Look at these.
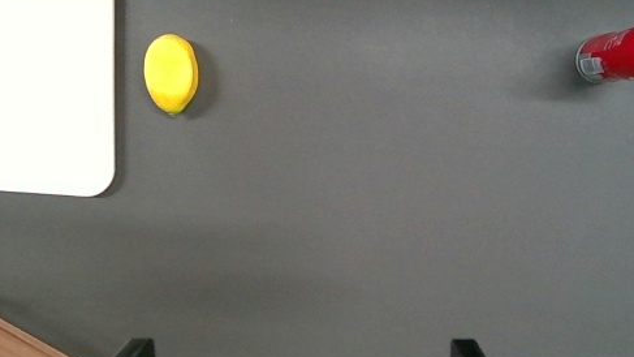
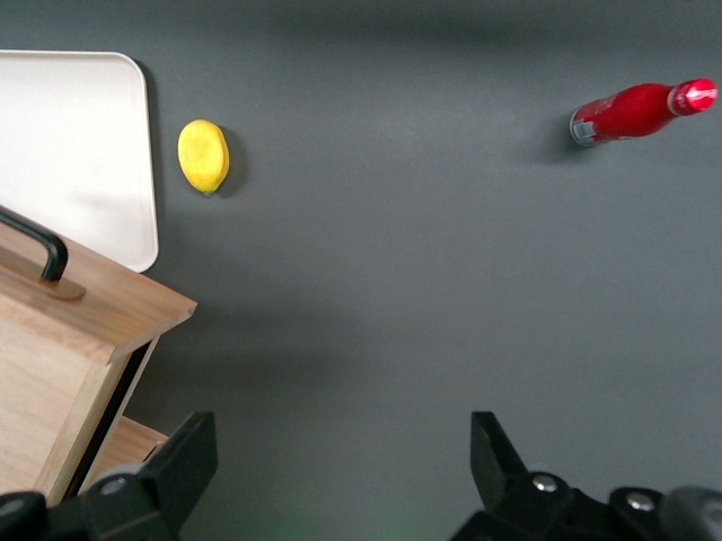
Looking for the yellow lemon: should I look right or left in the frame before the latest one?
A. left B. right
A.
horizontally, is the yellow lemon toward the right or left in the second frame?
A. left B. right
A.
